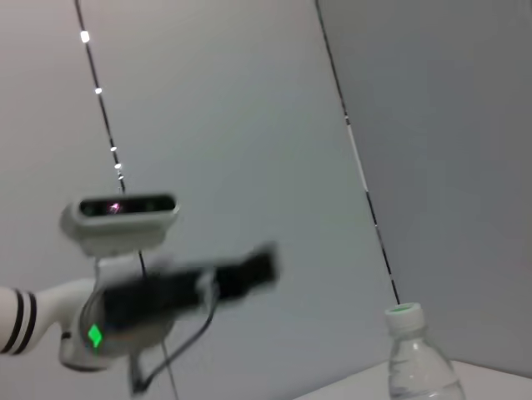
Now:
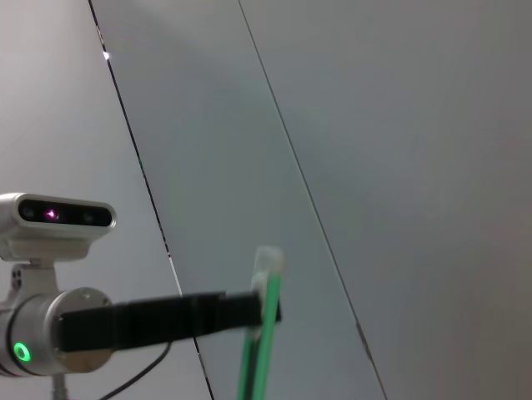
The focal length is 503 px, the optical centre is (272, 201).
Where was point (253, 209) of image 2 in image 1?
[458, 63]
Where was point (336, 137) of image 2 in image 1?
out of view
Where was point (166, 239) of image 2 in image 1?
[344, 105]
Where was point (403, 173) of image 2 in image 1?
out of view
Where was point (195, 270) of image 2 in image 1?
[377, 139]
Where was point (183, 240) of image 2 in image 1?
[365, 106]
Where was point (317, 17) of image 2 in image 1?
out of view
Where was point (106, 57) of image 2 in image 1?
out of view
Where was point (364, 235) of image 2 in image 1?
out of view
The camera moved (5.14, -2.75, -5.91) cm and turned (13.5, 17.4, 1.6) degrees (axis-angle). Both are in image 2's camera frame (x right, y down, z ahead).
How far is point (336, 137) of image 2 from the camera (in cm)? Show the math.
In image 1: out of view, so can't triangulate
Depth: about 60.8 cm
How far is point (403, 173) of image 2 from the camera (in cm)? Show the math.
In image 1: out of view, so can't triangulate
Depth: about 54.7 cm
